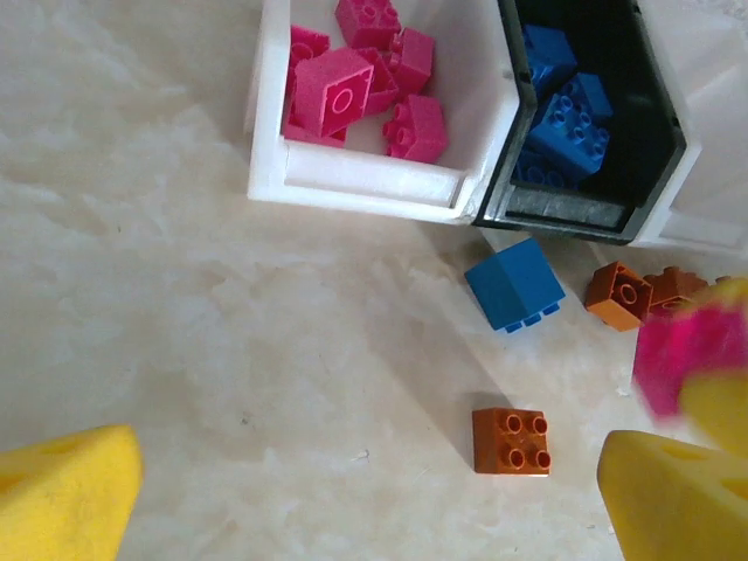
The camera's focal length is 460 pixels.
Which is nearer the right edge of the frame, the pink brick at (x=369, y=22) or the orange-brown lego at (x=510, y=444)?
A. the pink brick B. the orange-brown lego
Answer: B
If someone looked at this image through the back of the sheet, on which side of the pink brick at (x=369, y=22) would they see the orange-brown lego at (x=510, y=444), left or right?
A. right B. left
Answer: B
